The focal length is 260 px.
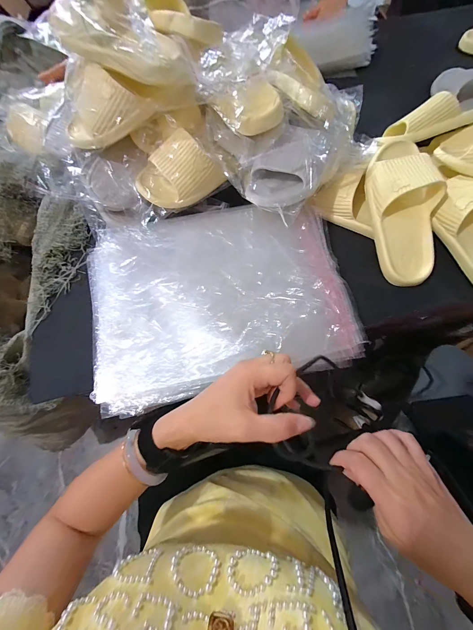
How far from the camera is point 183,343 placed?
1.290 feet

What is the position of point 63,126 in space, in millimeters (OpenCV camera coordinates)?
(-303, -331, 453)

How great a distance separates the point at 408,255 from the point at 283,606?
48.4cm

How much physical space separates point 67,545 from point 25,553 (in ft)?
0.113

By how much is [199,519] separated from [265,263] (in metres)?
0.387

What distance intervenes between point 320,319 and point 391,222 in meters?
0.240

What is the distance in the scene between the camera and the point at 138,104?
406 millimetres

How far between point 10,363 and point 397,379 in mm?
915

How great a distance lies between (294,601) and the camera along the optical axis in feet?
0.612

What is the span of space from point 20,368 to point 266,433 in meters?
0.622

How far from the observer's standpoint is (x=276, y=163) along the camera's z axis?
1.374 ft

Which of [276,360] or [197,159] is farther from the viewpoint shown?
[197,159]

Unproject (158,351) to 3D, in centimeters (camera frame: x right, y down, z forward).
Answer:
(-11.8, 5.5, 39.3)

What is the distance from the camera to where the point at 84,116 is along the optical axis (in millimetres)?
425

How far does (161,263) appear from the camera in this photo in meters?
0.456

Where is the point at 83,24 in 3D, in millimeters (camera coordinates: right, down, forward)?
(-206, -391, 350)

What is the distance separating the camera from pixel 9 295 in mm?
698

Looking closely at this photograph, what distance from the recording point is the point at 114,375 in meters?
0.377

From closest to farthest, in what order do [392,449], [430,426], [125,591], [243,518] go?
[125,591], [392,449], [243,518], [430,426]

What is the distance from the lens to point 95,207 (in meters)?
0.490

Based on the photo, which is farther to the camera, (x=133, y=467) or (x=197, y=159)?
(x=197, y=159)

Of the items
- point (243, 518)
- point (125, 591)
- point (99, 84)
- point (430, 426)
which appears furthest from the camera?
point (430, 426)
